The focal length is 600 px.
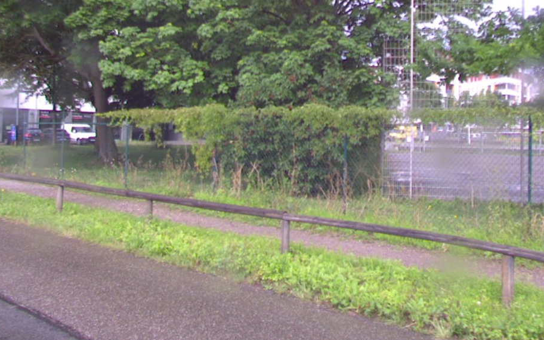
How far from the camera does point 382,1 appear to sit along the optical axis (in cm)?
1729

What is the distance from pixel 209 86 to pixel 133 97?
1667 centimetres

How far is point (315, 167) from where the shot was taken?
13.3 metres

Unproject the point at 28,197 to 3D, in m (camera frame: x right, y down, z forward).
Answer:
(-4.86, 0.51, 12.22)

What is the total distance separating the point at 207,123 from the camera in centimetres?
1136

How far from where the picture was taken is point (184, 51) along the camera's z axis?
15421 millimetres

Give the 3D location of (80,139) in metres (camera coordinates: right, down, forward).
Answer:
(-16.36, -2.65, 51.84)

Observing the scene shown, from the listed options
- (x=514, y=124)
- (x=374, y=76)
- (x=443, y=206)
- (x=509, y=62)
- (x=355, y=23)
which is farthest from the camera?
(x=355, y=23)

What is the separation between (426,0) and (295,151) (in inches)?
271

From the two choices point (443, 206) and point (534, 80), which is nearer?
point (534, 80)

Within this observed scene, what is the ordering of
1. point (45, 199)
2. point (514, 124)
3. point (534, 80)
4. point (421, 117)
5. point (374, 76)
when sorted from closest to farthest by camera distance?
1. point (514, 124)
2. point (421, 117)
3. point (534, 80)
4. point (45, 199)
5. point (374, 76)

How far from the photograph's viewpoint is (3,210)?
405 inches

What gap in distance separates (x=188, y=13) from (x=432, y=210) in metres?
8.89

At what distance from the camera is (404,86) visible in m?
17.2

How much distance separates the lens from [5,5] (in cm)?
1684

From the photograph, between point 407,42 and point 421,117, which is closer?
point 421,117

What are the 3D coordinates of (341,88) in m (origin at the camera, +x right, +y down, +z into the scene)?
(1.61, -1.81, 13.43)

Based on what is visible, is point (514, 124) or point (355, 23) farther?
point (355, 23)

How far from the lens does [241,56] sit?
1552cm

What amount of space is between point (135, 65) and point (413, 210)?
9902 millimetres

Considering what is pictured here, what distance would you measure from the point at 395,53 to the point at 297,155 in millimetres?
4503

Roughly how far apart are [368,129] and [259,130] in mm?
4462

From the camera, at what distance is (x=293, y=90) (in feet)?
45.8
